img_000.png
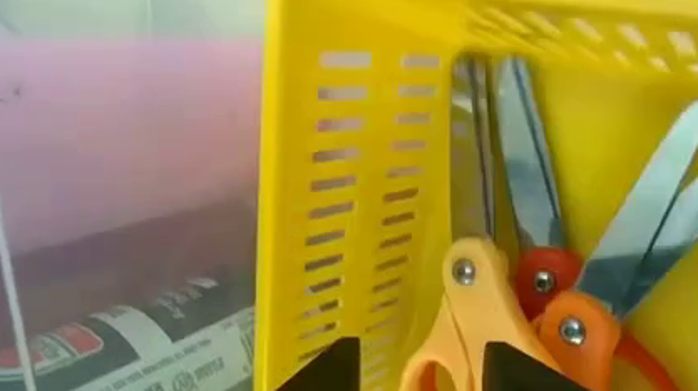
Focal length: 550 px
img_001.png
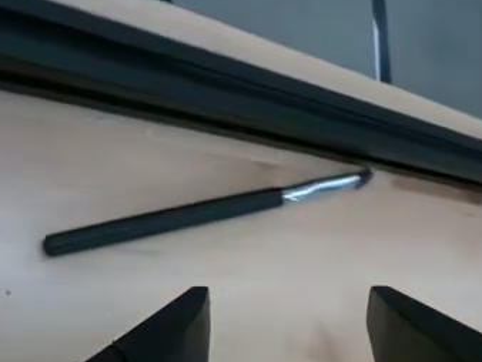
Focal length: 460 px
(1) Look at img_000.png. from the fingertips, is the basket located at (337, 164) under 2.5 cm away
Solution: No
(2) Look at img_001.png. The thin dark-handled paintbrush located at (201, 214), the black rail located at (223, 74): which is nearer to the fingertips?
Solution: Should be the thin dark-handled paintbrush.
